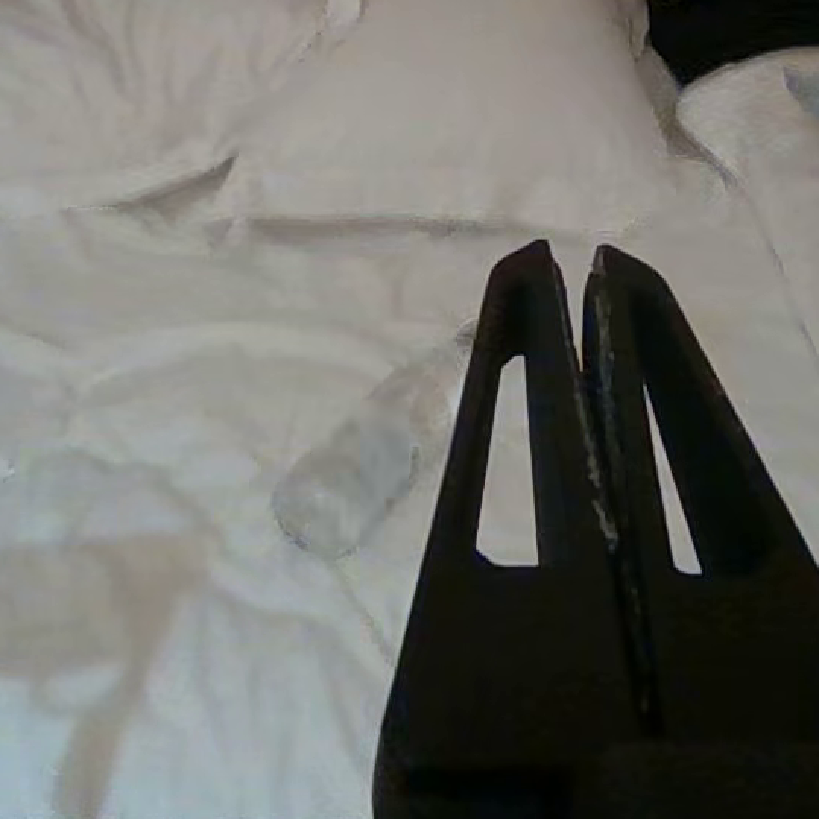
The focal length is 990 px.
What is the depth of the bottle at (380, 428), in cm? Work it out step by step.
Real span ~ 6.0 cm
Endpoints: (358, 406), (420, 468)
Span in pixels = sqrt((420 - 358)**2 + (468 - 406)**2) = 88 px
Depth = focal length * real span / span in pixels = 990 * 6.0 / 88 = 67.5 cm
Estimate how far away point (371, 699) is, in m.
0.56
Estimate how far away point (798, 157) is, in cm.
83.6
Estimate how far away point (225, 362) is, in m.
0.80
